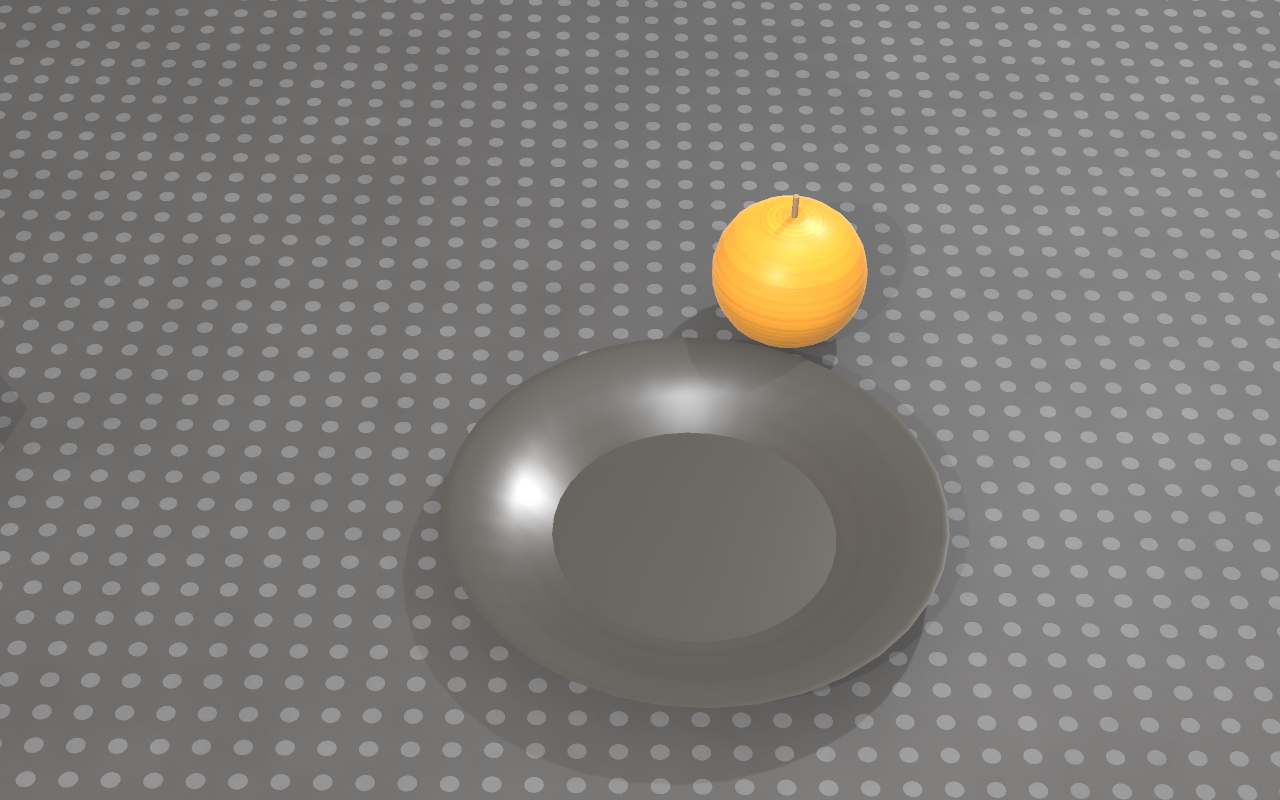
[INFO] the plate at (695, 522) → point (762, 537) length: 26 mm
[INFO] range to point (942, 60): 1055 mm
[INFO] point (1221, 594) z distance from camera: 814 mm
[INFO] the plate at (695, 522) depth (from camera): 828 mm
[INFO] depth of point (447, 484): 821 mm
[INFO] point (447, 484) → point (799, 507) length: 133 mm
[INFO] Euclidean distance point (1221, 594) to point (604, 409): 243 mm
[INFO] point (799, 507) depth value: 835 mm
